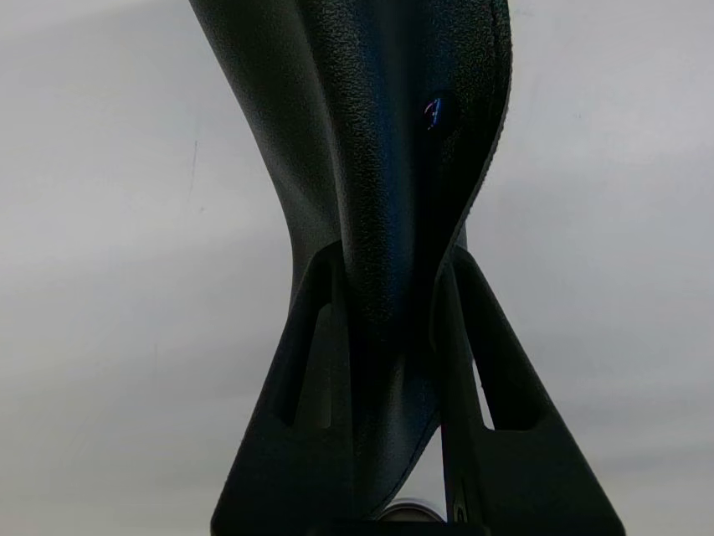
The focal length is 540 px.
Input: Who's farther from the camera here, the spot at (413, 85) or the spot at (84, 116)?
Output: The spot at (84, 116).
Input: Can you estimate how far the spot at (107, 168) is from the spot at (37, 343)? No need to be exact.
Output: 9cm.
Input: The spot at (37, 343) — depth? No need to be exact.
Output: 24cm.
Input: Give the depth of the spot at (638, 105) relative to the camera. No need to be exact.
Output: 22cm.
Input: How far is the spot at (251, 309) from where the picture was taken? No need to be exact.
Output: 23cm.
Input: What's the distance to the spot at (107, 168) from the camera position? No need to be exact.
Output: 23cm.
Input: The spot at (122, 336) closer than 20cm to the lens? True or false?
Output: False.
